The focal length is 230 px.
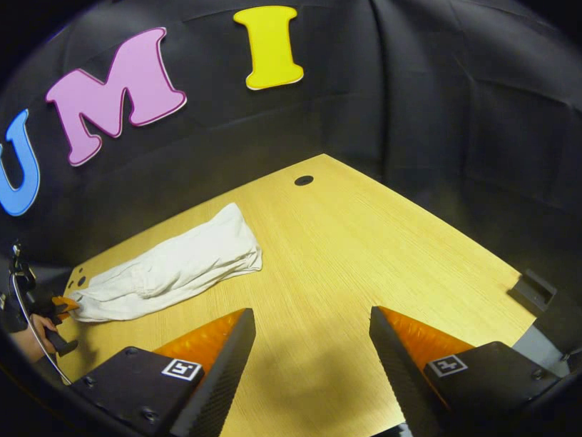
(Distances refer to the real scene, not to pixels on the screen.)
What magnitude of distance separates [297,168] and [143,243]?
0.577m

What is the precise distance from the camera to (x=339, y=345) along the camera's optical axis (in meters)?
0.263

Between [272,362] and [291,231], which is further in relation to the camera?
[291,231]

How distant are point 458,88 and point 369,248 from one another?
64.4 centimetres

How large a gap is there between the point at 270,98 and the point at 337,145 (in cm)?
30.8

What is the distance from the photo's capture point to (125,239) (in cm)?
65.8

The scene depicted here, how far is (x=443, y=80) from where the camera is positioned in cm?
46.1

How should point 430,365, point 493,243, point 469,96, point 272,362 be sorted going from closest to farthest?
point 430,365 → point 272,362 → point 469,96 → point 493,243

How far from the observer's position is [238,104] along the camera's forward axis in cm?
51.9

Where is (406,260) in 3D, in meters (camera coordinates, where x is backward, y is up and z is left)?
(-0.340, -0.081, -0.190)

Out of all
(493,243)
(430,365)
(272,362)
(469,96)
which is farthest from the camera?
(493,243)

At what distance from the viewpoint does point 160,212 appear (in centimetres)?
65.6

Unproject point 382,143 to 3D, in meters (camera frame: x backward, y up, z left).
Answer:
(-0.707, 0.293, -0.314)

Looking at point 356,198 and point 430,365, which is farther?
point 356,198

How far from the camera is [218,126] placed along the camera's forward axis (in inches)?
21.33

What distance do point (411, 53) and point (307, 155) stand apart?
53.8 centimetres

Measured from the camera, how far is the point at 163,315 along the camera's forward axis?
1.248ft

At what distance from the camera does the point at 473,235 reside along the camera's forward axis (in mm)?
680

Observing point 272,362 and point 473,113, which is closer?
point 272,362

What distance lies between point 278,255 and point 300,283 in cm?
9.1

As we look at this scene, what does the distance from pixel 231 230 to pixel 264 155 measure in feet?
1.035

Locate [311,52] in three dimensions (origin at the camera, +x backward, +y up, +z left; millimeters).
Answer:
(-469, 515, -47)

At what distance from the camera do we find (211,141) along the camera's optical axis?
0.568 meters
